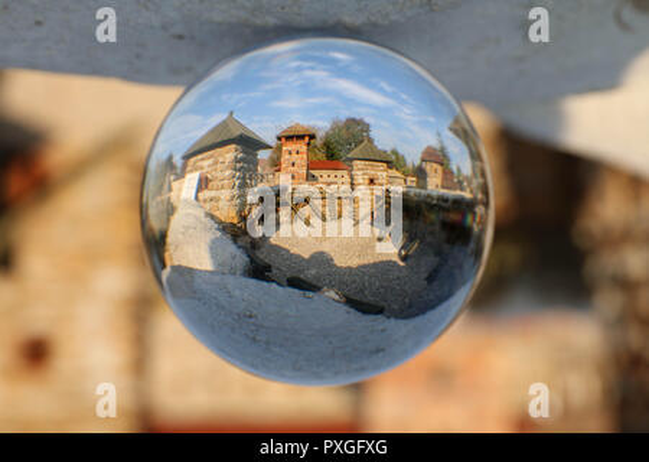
Input: How wide does the crystal sphere at [318, 211] measure? Reply in plain English.
Output: 8.0 centimetres, roughly.
